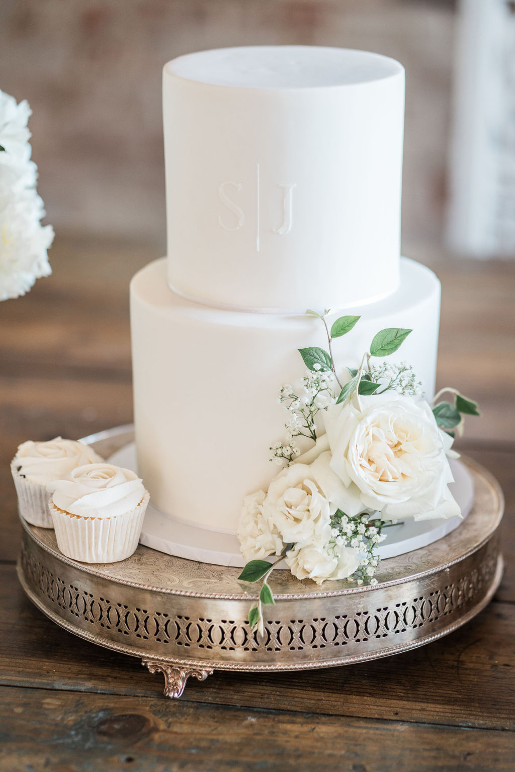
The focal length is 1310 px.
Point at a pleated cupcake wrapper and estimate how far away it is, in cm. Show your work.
Location: (99, 534)
Opposite edges: (56, 537), (141, 531)
Size in pixels = sqrt((141 - 56)^2 + (537 - 531)^2) = 85 px
True size: about 5.4 cm
Depth = focal length * true size / size in pixels = 1310 * 5.4 / 85 = 83.2 cm
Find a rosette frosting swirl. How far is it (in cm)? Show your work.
Location: (98, 491)
Opposite edges: (50, 492), (144, 489)
Size in pixels = sqrt((144 - 50)^2 + (492 - 489)^2) = 94 px
True size: about 6.0 cm
Depth = focal length * true size / size in pixels = 1310 * 6.0 / 94 = 83.6 cm
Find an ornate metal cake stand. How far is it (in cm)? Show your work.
Location: (299, 616)
Opposite edges: (41, 608), (496, 585)
Size in pixels = sqrt((496 - 41)^2 + (608 - 585)^2) = 456 px
True size: about 28.7 cm
Depth = focal length * true size / size in pixels = 1310 * 28.7 / 456 = 82.4 cm
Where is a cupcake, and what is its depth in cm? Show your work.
Location: (98, 512)
Opposite edges: (78, 560), (118, 466)
Size in pixels = sqrt((118 - 78)^2 + (560 - 466)^2) = 102 px
True size: about 6.5 cm
Depth = focal length * true size / size in pixels = 1310 * 6.5 / 102 = 83.5 cm
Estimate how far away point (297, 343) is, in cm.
81.7
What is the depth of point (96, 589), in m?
0.831
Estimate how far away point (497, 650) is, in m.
0.867
